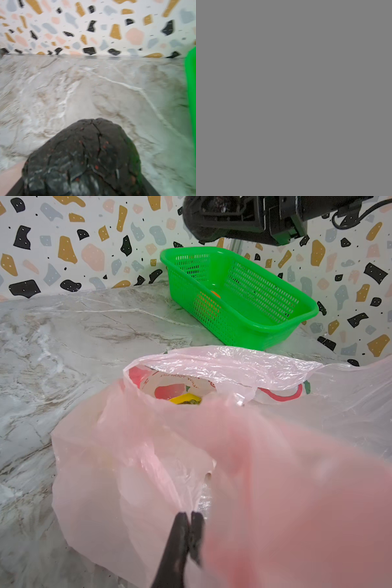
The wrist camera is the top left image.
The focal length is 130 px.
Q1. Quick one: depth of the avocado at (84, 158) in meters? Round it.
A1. 0.06

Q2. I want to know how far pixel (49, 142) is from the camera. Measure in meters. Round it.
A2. 0.07

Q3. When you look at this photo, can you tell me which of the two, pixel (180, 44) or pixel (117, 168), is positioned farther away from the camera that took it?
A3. pixel (180, 44)

